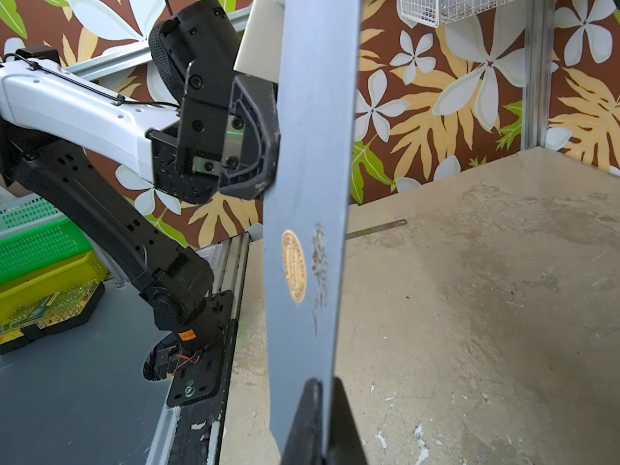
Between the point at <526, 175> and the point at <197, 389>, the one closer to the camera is the point at <197, 389>.
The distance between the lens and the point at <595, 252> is 43.3 cm.
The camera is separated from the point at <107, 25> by 55.3 cm.
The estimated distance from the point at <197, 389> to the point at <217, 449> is 8.6 cm.
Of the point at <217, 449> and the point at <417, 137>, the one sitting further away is the point at <417, 137>.
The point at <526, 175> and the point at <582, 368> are 41.8 cm apart.
